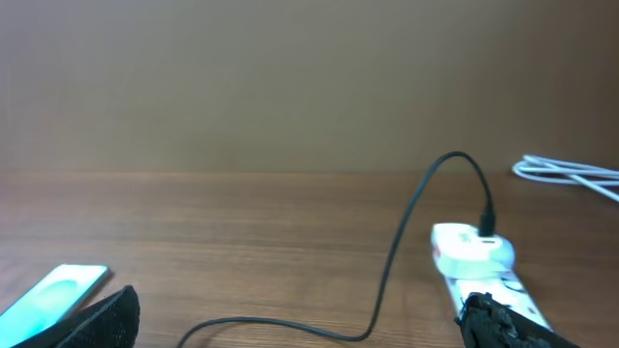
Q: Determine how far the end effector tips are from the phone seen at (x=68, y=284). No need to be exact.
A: I estimate 0.39 meters.
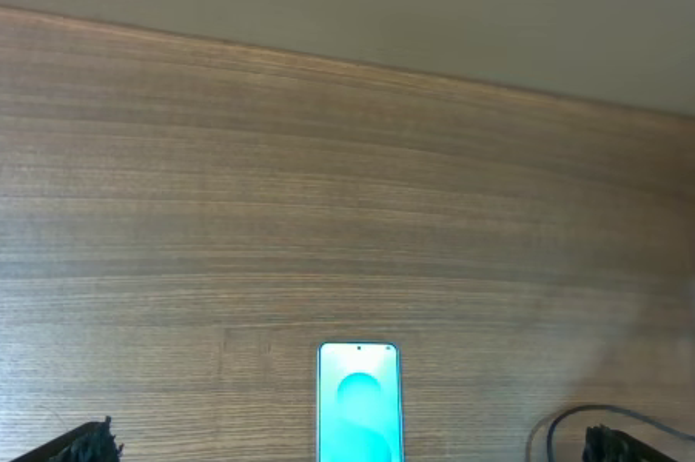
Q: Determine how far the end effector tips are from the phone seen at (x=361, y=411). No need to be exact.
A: I estimate 0.33 meters.
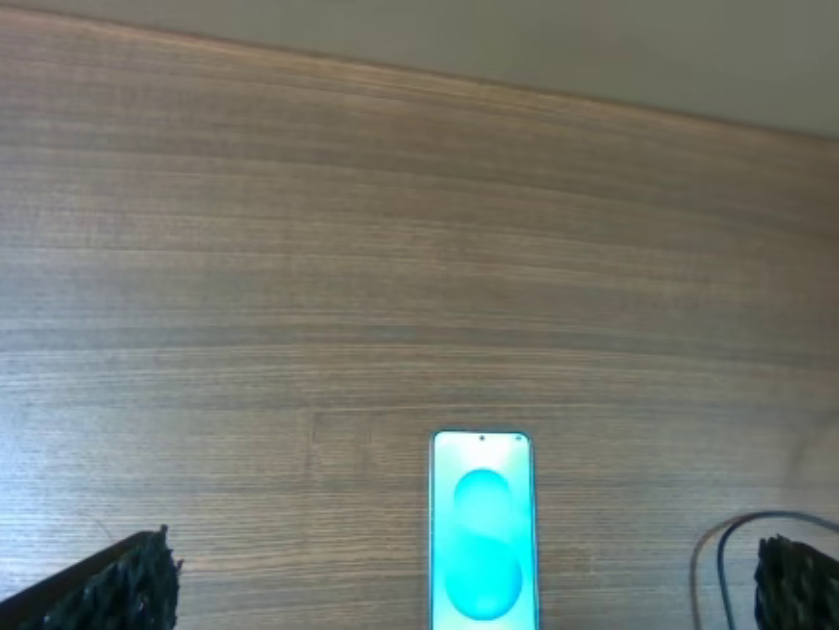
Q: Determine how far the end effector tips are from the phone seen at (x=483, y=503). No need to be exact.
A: I estimate 0.33 meters.
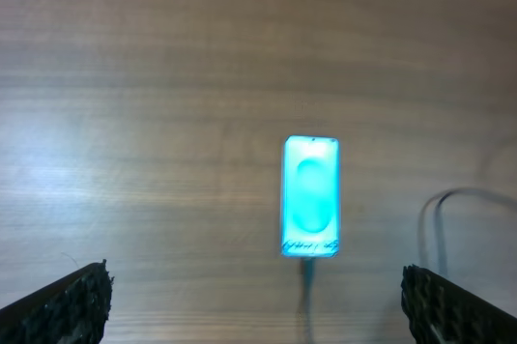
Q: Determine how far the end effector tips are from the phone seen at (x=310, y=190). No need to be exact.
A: I estimate 0.30 meters.
